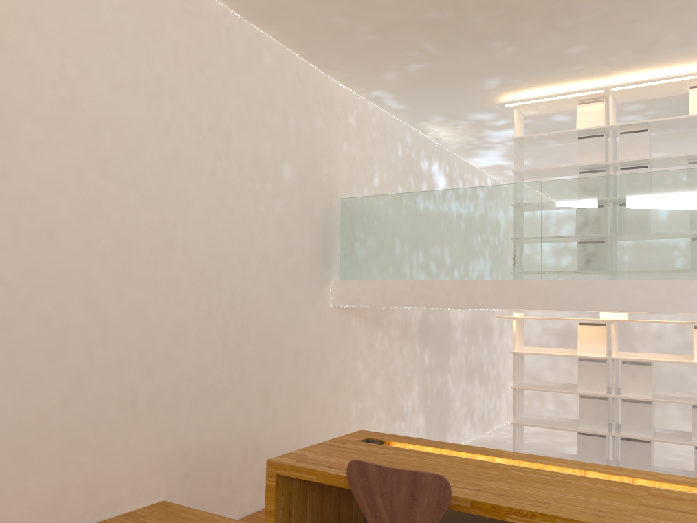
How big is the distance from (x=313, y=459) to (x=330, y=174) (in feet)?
11.3

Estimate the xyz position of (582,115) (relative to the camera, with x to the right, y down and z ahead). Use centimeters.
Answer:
(219, -137, 569)

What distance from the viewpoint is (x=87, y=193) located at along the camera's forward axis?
3.38 metres

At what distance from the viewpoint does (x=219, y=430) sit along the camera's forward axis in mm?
4234

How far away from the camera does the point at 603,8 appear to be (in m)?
4.20

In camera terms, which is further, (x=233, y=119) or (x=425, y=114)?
(x=425, y=114)

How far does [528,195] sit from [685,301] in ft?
4.39

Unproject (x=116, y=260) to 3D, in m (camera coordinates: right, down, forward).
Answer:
(-1.35, -0.01, 3.54)

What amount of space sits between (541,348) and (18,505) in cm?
461

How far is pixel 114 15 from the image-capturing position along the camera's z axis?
3.56m

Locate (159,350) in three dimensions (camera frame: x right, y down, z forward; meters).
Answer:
(-1.17, 0.56, 3.80)

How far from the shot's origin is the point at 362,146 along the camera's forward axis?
6.02 metres

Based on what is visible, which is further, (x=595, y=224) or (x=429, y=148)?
(x=429, y=148)

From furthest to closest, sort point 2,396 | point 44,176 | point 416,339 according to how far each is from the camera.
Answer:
point 416,339
point 44,176
point 2,396

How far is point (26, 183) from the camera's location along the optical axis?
10.1 feet

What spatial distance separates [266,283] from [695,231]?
10.0 ft

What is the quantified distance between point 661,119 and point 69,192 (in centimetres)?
470

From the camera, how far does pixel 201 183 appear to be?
4126mm

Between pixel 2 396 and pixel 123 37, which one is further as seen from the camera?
pixel 123 37

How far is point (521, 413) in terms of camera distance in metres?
5.94

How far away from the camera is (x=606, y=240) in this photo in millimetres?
4411

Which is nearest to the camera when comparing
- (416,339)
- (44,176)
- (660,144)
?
(44,176)

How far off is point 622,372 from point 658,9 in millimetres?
2969
